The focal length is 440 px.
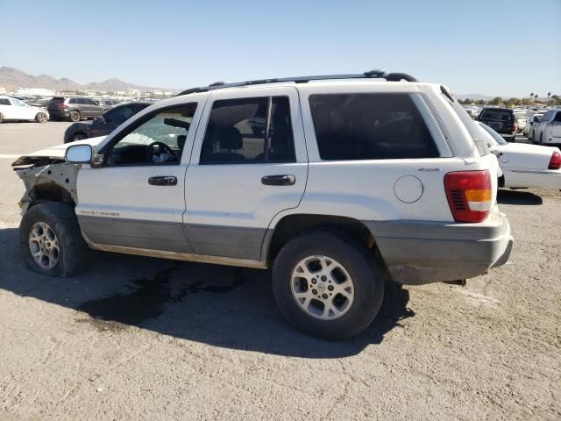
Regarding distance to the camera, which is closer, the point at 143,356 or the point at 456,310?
the point at 143,356

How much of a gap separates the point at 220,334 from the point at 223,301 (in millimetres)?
600

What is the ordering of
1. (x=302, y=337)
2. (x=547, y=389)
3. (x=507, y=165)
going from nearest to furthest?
1. (x=547, y=389)
2. (x=302, y=337)
3. (x=507, y=165)

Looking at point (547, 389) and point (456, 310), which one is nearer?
point (547, 389)

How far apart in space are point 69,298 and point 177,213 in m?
1.33

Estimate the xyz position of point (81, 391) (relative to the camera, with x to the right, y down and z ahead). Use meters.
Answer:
(-1.22, 1.11, 2.69)

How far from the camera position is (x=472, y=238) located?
2.90 metres

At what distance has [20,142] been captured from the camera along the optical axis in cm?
1697

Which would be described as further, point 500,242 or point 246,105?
point 246,105

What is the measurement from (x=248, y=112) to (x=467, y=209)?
181 centimetres

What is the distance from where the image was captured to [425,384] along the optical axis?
9.04ft

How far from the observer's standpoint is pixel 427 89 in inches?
122

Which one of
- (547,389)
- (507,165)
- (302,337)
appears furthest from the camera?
(507,165)

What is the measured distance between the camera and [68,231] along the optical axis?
436 cm

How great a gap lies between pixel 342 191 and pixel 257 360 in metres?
1.32

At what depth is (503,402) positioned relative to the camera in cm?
260

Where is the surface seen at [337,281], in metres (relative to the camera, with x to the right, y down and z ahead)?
(0.42, 0.53, 3.25)

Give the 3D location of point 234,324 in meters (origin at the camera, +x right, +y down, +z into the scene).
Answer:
(-0.37, 0.92, 3.54)

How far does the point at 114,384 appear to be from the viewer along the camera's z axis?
2.75 m

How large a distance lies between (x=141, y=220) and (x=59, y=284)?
3.95ft

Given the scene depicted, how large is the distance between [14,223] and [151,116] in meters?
3.80

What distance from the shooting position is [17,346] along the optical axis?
3.18m

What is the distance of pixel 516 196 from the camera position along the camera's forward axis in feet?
28.8
